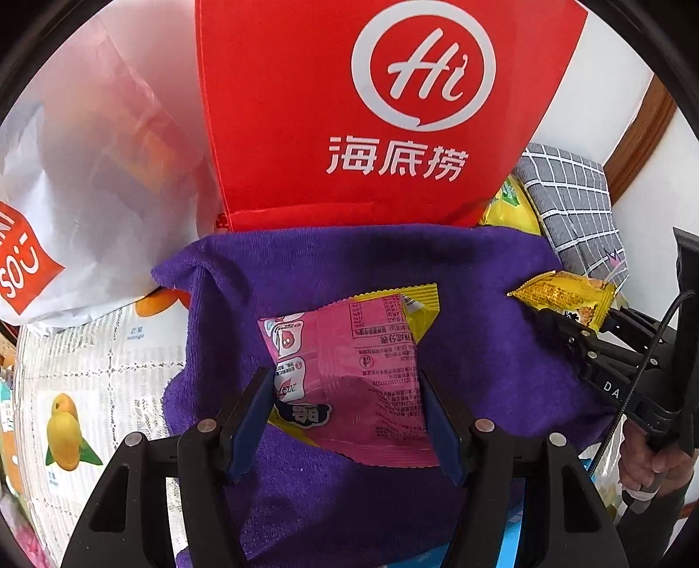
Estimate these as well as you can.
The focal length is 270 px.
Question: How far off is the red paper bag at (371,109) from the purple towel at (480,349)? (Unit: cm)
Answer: 18.2cm

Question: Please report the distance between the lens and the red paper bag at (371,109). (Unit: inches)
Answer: 4.5in

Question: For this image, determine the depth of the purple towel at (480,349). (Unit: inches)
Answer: 7.5in

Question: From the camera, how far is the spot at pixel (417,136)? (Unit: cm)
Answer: 13.5cm

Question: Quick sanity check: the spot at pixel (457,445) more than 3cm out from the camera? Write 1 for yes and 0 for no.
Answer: 1

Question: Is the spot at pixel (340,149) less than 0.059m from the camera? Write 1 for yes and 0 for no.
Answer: 0

